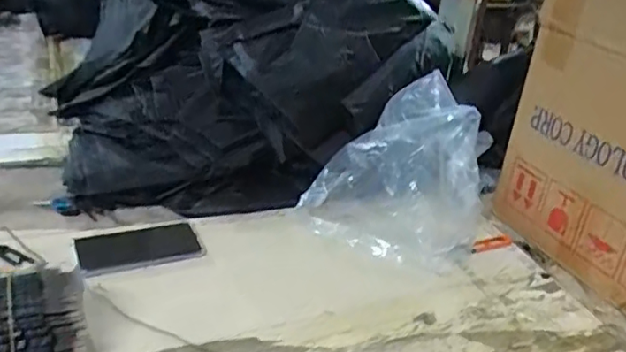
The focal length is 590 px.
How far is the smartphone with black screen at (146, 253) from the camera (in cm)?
78.1
